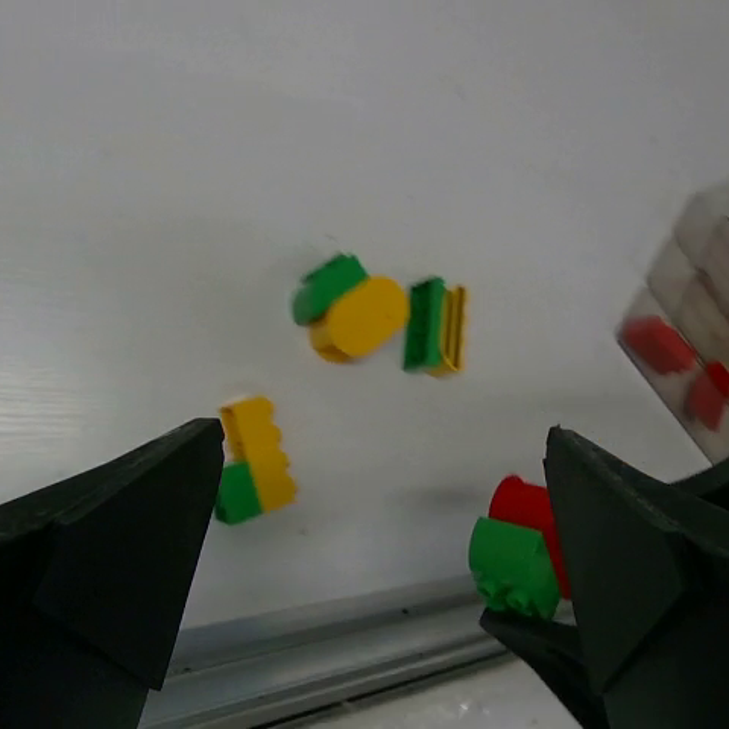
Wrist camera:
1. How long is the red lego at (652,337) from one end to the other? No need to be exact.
63 millimeters
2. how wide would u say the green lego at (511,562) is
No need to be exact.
39 millimeters
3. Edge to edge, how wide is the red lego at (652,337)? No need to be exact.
41 millimeters
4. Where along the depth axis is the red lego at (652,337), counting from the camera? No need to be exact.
522 millimeters
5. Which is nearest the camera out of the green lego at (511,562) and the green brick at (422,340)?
the green lego
